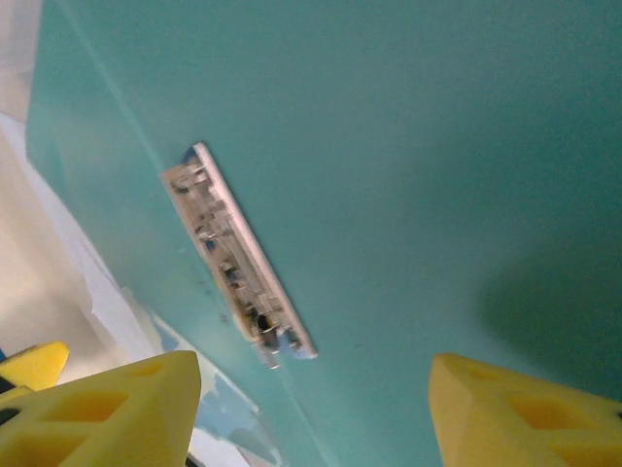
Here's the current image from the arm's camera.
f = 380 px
[INFO] viewer distance to the point at [299, 239]: 13 centimetres
[INFO] extra camera distance the point at [139, 31] compared to the point at [468, 290]: 5 centimetres
[INFO] camera-to-point at [185, 44] distance: 13 centimetres
[INFO] the point at [332, 370] z-depth: 16 centimetres
[INFO] the point at [64, 194] depth from viewpoint: 35 centimetres
[INFO] the point at [370, 368] z distance from camera: 14 centimetres
